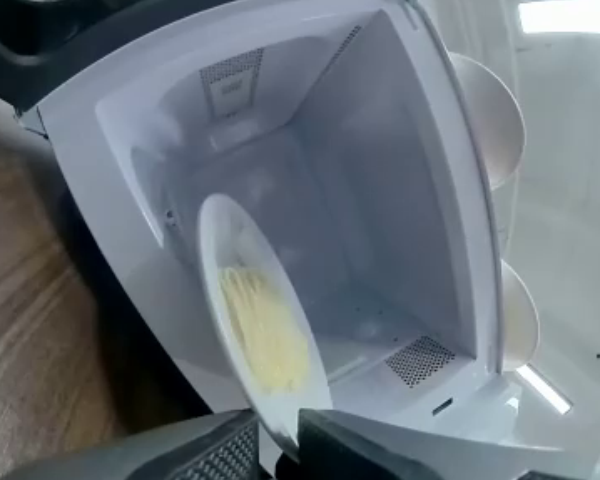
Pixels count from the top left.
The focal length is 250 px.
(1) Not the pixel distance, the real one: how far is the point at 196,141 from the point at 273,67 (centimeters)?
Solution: Looks like 13.3 cm.
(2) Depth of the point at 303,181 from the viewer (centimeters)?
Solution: It's about 37.9 cm away.
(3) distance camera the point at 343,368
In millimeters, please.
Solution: Somewhere near 240 mm.
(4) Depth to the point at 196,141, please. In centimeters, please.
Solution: The camera is 28.7 cm from the point at 196,141.
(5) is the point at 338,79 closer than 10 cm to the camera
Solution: no
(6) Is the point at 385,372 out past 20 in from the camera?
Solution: no
